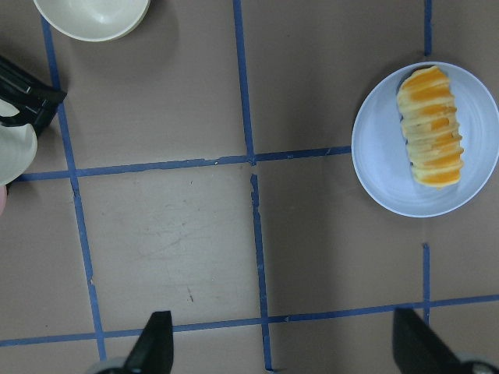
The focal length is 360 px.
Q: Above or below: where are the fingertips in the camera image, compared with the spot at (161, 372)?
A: above
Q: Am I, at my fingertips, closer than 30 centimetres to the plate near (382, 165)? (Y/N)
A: N
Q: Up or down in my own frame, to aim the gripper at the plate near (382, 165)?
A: up
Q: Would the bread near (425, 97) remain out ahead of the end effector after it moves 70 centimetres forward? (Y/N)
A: N
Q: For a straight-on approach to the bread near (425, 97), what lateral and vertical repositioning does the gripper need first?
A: right: 19.7 centimetres; up: 13.5 centimetres
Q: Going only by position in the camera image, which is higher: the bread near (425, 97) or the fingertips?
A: the bread near (425, 97)
